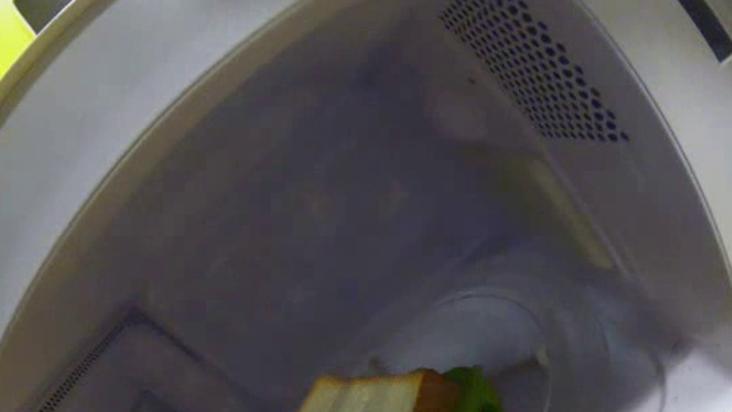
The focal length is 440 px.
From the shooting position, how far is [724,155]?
7.1cm

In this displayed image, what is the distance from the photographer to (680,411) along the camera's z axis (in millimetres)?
103

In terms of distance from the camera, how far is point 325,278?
0.297 meters

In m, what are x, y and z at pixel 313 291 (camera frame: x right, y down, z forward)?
(-0.038, 0.068, 0.300)

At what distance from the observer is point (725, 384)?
9.6cm

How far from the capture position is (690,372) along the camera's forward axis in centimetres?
11.1

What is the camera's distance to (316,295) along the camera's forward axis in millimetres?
300

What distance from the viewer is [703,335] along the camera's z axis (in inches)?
4.24

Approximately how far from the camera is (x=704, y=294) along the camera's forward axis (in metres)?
0.096

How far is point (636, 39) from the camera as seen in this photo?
6.8cm
